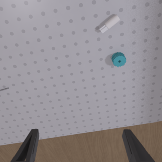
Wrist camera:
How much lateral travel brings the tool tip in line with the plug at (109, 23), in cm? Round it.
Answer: From here, 7 centimetres to the right.
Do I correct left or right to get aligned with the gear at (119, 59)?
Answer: Right.
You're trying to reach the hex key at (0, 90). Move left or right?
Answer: The answer is left.
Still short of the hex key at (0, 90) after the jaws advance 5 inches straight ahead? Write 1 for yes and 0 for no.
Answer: 1
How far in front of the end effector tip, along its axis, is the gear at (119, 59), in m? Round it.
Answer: 0.25 metres from the fingertips.
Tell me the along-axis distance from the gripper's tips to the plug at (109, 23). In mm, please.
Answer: The plug at (109, 23) is 256 millimetres ahead.
